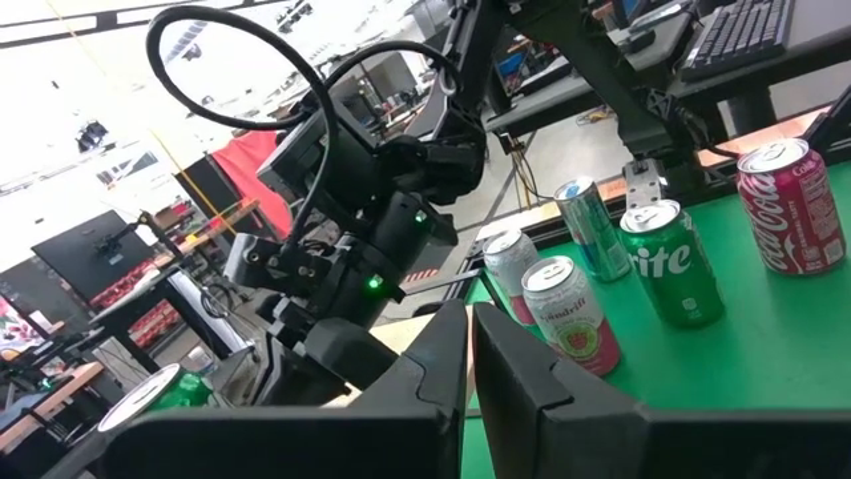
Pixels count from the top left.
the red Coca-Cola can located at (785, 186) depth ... 376 mm
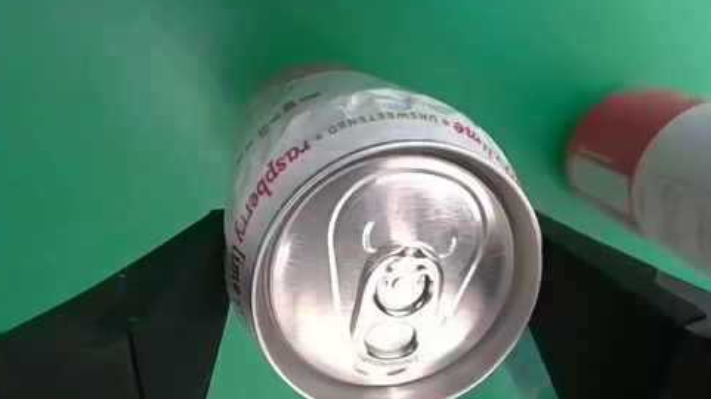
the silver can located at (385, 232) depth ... 84 mm
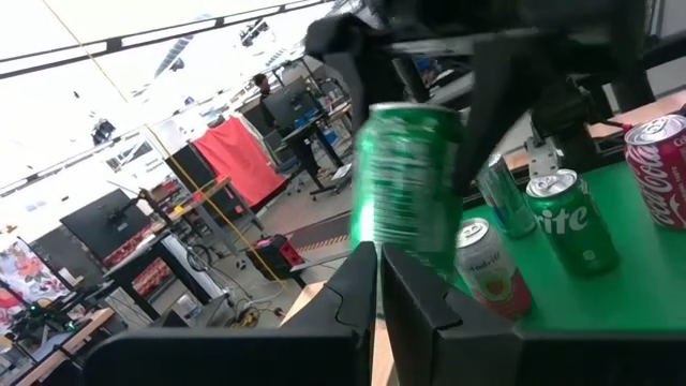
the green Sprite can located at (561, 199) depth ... 385 mm
